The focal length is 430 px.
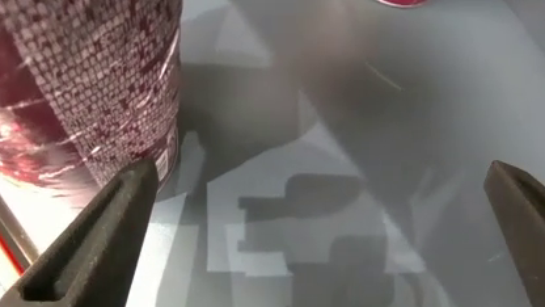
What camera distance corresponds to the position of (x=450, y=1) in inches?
10.69

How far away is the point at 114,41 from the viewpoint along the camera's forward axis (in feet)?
0.247

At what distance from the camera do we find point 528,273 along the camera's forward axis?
9.4cm

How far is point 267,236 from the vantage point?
19.0cm

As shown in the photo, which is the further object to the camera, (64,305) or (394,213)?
(394,213)

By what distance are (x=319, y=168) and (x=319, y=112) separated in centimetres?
3.2

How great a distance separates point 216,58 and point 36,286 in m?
0.161

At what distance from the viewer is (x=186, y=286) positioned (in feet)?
0.580

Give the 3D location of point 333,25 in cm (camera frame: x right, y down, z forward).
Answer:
(3.5, -7.2, 24.5)

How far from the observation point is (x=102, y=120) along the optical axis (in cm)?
9.4

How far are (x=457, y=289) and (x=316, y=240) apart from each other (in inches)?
2.95

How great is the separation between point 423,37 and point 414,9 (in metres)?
0.020

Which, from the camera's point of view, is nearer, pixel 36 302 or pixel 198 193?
pixel 36 302

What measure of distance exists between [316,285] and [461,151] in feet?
0.366

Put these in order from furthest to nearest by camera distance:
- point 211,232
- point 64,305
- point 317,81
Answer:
point 317,81
point 211,232
point 64,305

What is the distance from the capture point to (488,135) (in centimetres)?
23.8

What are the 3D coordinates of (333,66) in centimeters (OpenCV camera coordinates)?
(3.4, -4.7, 23.4)

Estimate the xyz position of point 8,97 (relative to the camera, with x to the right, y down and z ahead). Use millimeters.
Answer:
(-43, -9, 73)

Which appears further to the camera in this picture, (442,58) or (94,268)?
(442,58)

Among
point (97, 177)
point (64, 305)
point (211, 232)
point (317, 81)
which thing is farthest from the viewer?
point (317, 81)

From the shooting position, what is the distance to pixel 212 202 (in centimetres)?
19.0

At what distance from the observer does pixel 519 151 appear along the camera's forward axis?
240mm

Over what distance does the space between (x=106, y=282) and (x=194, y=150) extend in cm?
11.5
